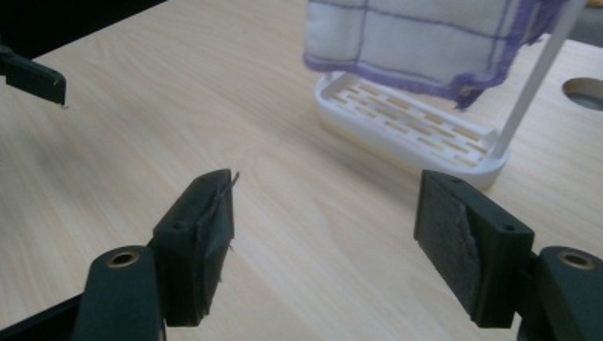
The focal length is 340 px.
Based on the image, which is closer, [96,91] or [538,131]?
[538,131]

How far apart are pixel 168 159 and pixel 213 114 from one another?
0.065m

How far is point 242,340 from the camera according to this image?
0.194 meters

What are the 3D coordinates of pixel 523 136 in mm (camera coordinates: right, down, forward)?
(184, -28, 280)

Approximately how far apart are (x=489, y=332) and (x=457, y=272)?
14.1 cm

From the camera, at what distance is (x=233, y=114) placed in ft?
1.072

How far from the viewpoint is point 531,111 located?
11.74 inches

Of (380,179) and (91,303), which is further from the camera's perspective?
(380,179)

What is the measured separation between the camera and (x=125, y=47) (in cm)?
42.6

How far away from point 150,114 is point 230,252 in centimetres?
18.6

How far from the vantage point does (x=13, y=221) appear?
0.261 m

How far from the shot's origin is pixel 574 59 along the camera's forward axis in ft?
1.128

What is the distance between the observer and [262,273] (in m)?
0.220

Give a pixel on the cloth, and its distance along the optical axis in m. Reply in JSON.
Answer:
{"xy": [431, 31], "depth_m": 0.200}

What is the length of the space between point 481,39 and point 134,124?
0.990ft

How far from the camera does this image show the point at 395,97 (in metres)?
0.305

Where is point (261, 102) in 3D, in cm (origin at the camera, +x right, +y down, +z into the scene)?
(-4.1, -6.8, 33.6)

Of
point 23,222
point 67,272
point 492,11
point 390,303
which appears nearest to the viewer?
point 492,11
